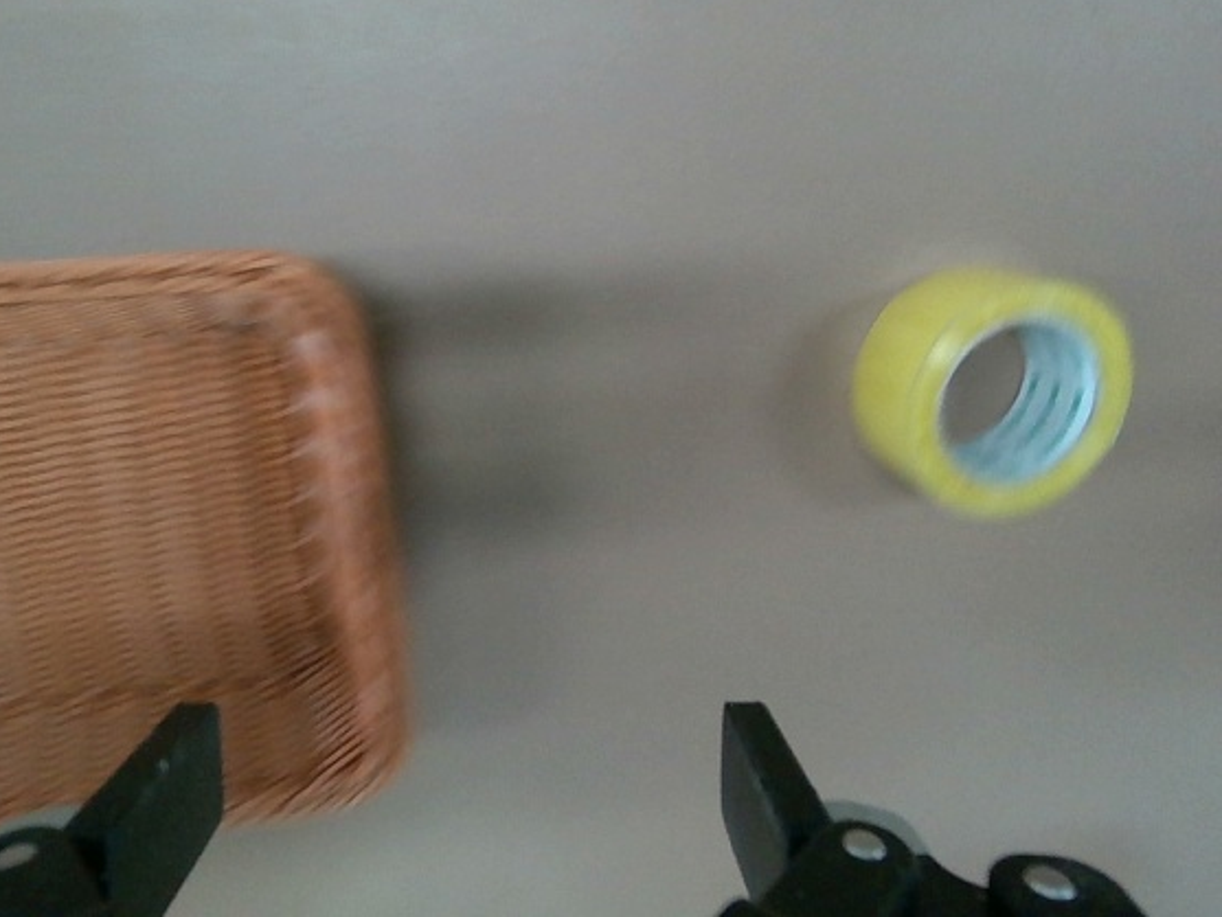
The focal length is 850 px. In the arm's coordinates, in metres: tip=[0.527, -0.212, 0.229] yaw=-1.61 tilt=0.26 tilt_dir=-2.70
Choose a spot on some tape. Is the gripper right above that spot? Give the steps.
Tape: pixel (1058, 428)
Going straight down, the gripper lands at: (439, 379)
Gap right in the picture ≈ 0.285 m
Gap up in the picture ≈ -0.030 m
Picture right, in the arm's axes = (cos(yaw), sin(yaw)) = (cos(-1.61), sin(-1.61)) = (-0.039, -0.999)
Picture up, in the arm's axes = (-sin(yaw), cos(yaw)) = (0.999, -0.039)
Move = gap right × picture right + gap up × picture up = 0.285 × (-0.039, -0.999) + (-0.030) × (0.999, -0.039) = (-0.041, -0.284) m
Target = tip + move = (0.527, -0.212) + (-0.041, -0.284) = (0.486, -0.496) m
Length of the move = √((-0.041)² + (-0.284)²) = 0.287 m
Lined up (within 0.02 m)? 0.287 ≥ 0.02, so no
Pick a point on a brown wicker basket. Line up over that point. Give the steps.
Brown wicker basket: pixel (104, 479)
Going straight down, the gripper lands at: (439, 379)
Gap right in the picture ≈ -0.149 m
Gap up in the picture ≈ -0.037 m
Picture right, in the arm's axes = (cos(yaw), sin(yaw)) = (cos(-1.61), sin(-1.61)) = (-0.039, -0.999)
Picture up, in the arm's axes = (-sin(yaw), cos(yaw)) = (0.999, -0.039)
Move = gap right × picture right + gap up × picture up = -0.149 × (-0.039, -0.999) + (-0.037) × (0.999, -0.039) = (-0.031, 0.150) m
Target = tip + move = (0.527, -0.212) + (-0.031, 0.150) = (0.496, -0.062) m
Length of the move = √((-0.031)² + 0.150²) = 0.153 m
Lined up before moving (within 0.02 m)? 0.153 ≥ 0.02, so no
